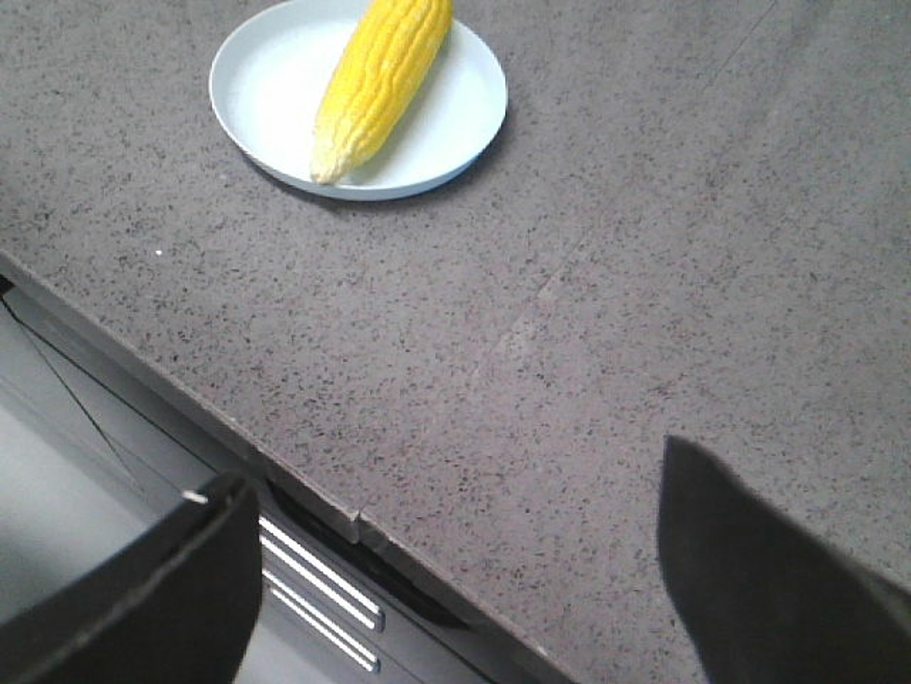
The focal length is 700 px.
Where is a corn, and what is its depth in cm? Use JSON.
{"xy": [393, 46], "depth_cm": 42.0}
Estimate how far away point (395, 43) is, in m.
0.421
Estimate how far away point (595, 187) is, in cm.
44.2
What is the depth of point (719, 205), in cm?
44.4
